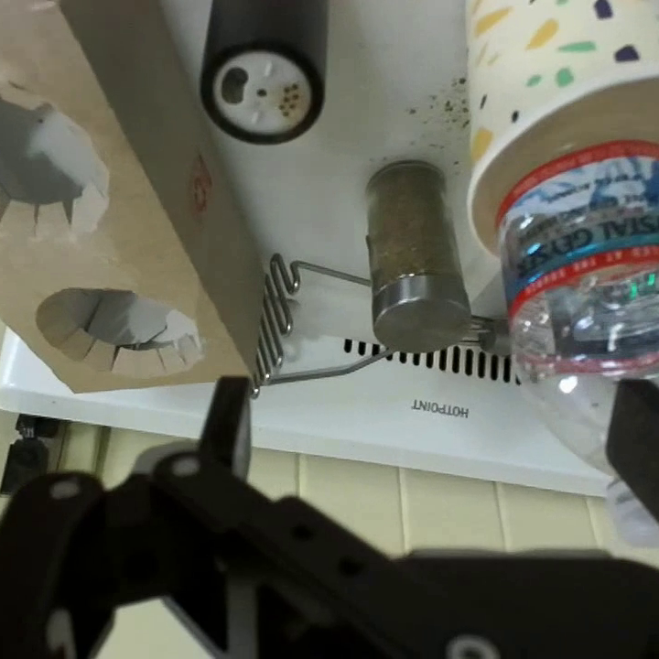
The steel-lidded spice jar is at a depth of 31 centimetres.
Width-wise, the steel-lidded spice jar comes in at 4 centimetres.
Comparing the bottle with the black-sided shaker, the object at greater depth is the black-sided shaker.
